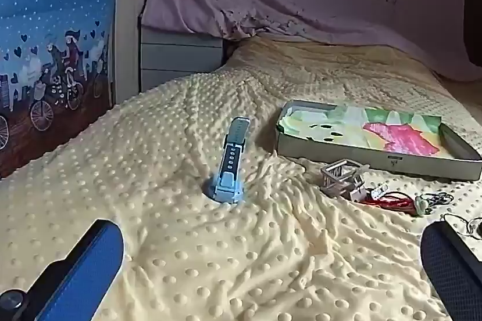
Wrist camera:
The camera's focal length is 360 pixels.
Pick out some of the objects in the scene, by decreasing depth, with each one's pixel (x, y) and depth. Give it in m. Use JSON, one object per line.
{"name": "gray drawer cabinet", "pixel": [164, 57], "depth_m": 1.631}
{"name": "red cord", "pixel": [393, 201], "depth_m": 0.441}

